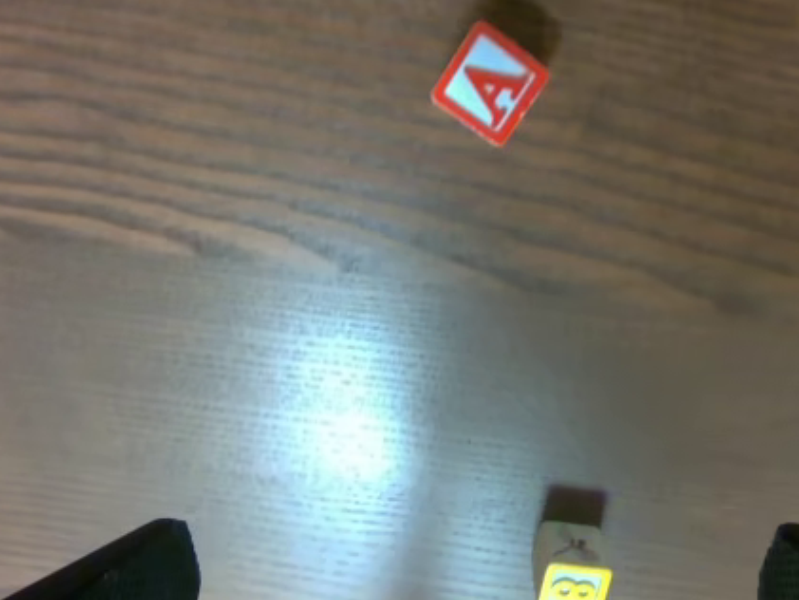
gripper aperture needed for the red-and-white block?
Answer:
2.9 centimeters
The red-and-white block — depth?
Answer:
20.5 centimeters
